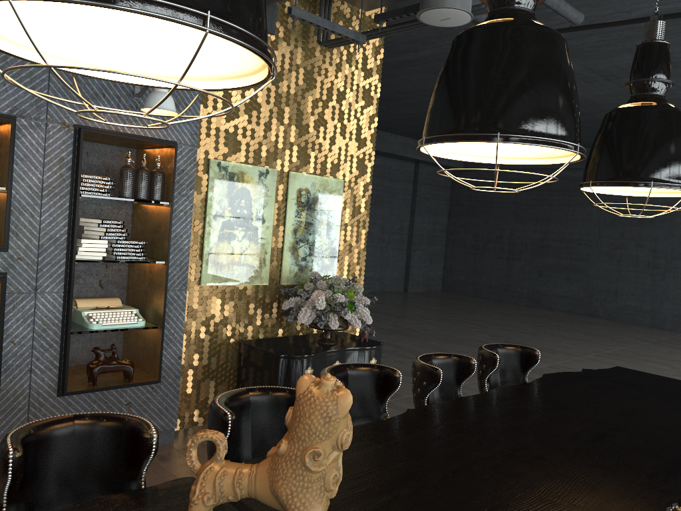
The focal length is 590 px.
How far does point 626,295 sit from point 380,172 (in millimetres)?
7056

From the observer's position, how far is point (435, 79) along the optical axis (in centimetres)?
965

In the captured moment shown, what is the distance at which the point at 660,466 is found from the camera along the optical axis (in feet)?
8.48

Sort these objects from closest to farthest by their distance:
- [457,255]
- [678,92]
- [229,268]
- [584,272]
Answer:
[229,268]
[678,92]
[584,272]
[457,255]

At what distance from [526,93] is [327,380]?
1.15 meters

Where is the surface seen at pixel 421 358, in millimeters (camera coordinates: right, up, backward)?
(486, -618, -3541)

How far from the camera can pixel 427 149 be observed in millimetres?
2407

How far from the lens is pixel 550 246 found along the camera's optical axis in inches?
633

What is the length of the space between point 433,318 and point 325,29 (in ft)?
29.9

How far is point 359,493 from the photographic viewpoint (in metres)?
2.08

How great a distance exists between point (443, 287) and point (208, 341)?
557 inches

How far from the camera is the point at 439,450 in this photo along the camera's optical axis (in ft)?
8.39

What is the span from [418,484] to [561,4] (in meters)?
4.82

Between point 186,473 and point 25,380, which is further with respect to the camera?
point 186,473

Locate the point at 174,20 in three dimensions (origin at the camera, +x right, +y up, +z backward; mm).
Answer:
(-277, 390, -978)

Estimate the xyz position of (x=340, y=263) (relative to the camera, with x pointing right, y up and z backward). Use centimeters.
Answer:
(0, -8, -616)

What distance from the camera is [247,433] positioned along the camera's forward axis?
2.56 m

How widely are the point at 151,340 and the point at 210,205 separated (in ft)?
3.95

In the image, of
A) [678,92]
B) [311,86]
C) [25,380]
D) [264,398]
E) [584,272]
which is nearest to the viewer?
[264,398]

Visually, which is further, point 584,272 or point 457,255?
point 457,255

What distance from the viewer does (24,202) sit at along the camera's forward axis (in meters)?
3.77

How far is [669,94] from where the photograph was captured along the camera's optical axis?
933 centimetres

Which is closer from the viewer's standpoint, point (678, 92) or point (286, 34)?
point (286, 34)
